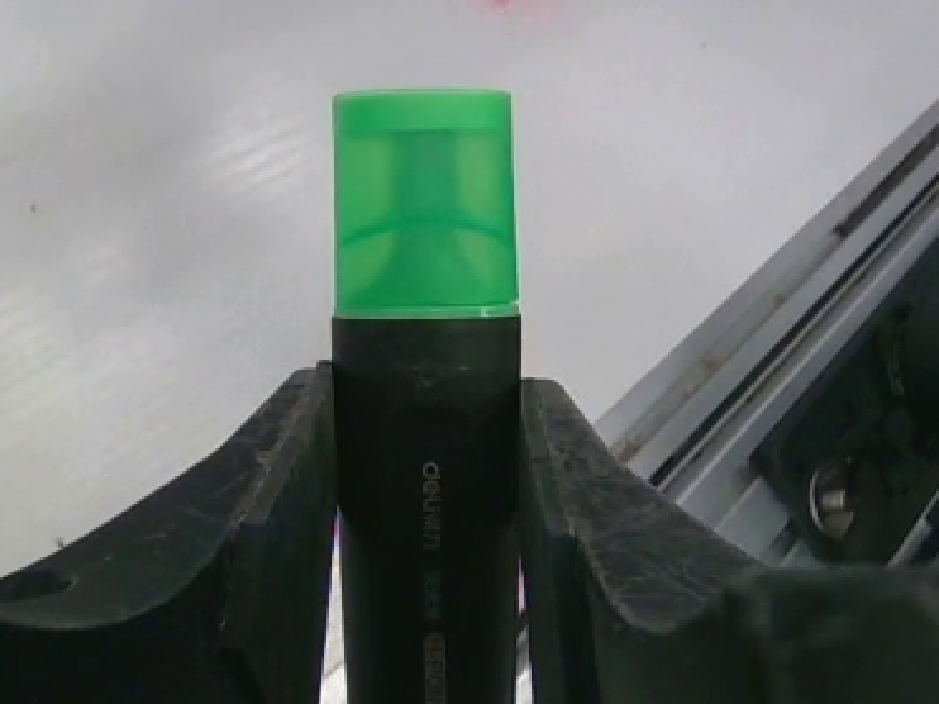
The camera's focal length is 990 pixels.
- Can you tell whether the green cap near x=421, y=158 is broader than 4 cm? Return a boolean.
- False
- Could you estimate how far the black marker near x=426, y=262 is from the camera? Report lengths in centimetres. Roughly is fine.
- 13 cm.
